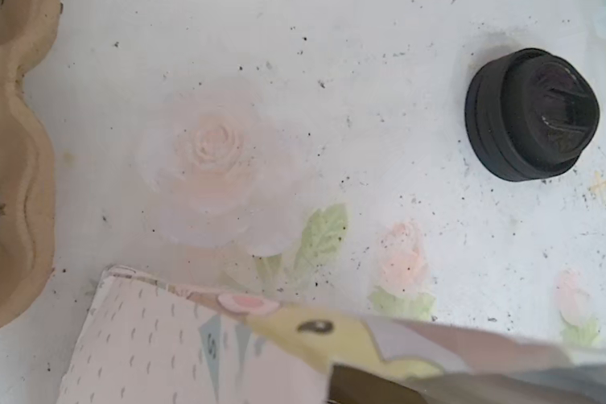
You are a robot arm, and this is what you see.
Looking at the picture, what's the actual width of the black lid at (532, 106)?
Options: 0.094 m | 0.156 m
0.094 m
What distance separates the black lid at (532, 106) from the camera?
Options: 0.771 m | 0.373 m
0.373 m
